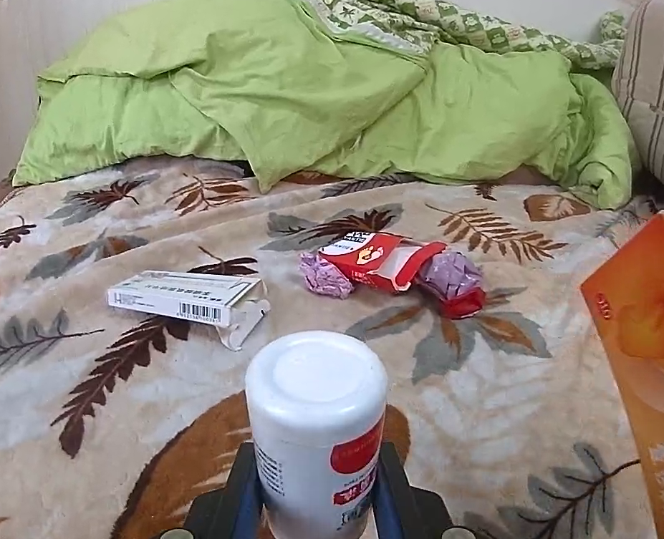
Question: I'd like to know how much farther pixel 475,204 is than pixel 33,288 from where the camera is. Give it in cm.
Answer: Something like 23.3 centimeters.

